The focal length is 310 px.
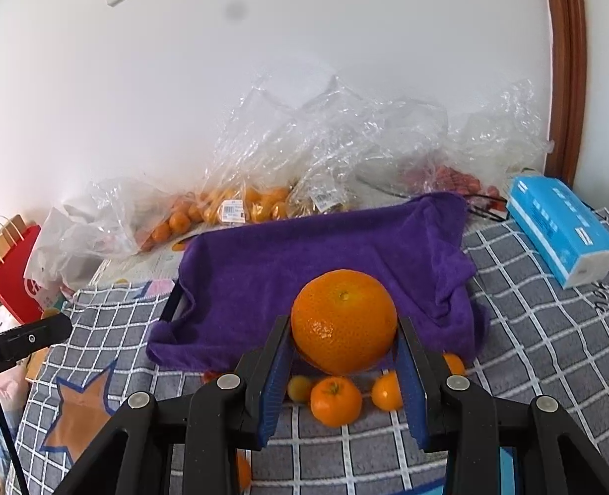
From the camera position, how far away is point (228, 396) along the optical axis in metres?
0.071

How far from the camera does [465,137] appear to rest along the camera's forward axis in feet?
1.414

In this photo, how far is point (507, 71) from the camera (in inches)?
15.58

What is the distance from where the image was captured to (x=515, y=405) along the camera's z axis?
0.059 m

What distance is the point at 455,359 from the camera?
8.59 inches

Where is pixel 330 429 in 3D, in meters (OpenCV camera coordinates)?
(0.018, 0.152, 0.223)

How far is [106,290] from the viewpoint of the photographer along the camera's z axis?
0.442m

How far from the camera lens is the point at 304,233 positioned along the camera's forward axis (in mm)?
418

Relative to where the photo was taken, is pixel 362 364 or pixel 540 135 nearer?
pixel 362 364

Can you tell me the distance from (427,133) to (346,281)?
0.301 m

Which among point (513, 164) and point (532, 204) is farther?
point (513, 164)

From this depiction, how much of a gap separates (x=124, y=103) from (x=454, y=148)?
622mm

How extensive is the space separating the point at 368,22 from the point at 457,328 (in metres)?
0.463

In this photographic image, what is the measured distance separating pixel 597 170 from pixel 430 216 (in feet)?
1.305

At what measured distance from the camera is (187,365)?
0.290 m

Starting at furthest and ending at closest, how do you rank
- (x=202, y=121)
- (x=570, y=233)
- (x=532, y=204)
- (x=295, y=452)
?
(x=202, y=121)
(x=532, y=204)
(x=570, y=233)
(x=295, y=452)

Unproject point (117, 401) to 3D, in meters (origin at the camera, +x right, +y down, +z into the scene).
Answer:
(-0.222, 0.174, 0.273)

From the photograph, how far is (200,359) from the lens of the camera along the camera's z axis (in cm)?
28.0

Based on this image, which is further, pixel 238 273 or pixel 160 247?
pixel 160 247

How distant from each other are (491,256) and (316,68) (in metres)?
0.393

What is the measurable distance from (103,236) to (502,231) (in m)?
0.594

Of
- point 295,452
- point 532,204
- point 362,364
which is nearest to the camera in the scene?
point 362,364

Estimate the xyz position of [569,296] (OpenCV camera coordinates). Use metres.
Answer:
(0.287, 0.055, 0.238)
